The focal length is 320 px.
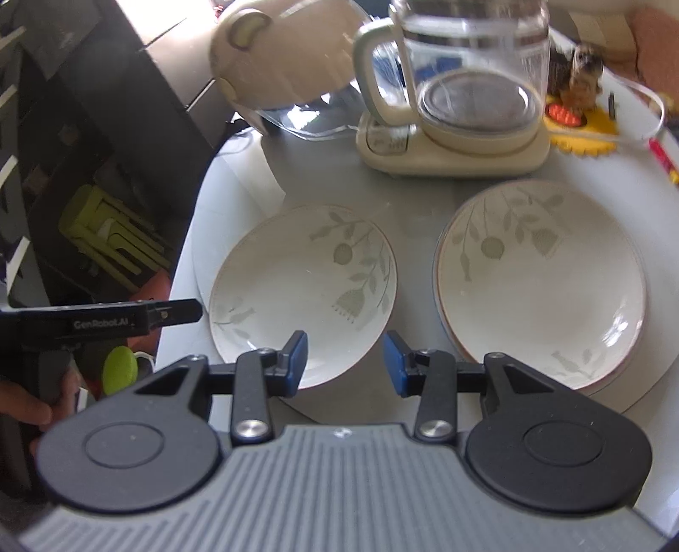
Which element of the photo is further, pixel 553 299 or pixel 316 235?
pixel 316 235

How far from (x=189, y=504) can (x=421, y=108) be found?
14.10 inches

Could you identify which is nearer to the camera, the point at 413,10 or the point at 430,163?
the point at 413,10

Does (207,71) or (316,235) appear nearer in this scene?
(316,235)

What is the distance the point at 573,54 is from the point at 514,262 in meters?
0.333

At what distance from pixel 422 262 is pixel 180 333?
0.304 metres

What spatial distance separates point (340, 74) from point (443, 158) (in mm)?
176

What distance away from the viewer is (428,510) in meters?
0.035

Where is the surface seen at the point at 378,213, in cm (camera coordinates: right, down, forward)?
(3.7, -5.4, 33.7)

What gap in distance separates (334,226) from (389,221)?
59 mm

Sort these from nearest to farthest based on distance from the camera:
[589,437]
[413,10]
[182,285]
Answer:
[589,437] → [413,10] → [182,285]

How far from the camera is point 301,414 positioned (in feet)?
0.870

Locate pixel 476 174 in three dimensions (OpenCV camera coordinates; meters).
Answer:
(0.137, -0.092, 0.298)

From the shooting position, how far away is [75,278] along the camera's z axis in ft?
4.581

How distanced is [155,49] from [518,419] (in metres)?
1.383

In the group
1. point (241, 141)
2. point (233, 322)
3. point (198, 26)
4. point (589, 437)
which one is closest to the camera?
point (589, 437)

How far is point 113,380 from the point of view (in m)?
1.053

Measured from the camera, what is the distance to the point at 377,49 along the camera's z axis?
256mm

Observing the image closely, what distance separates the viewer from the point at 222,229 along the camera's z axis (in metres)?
0.403

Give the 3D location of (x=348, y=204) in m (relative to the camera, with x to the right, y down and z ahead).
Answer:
(0.005, -0.068, 0.356)

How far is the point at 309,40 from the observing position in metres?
0.309

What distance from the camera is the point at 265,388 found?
73 mm

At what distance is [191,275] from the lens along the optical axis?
40.2 centimetres
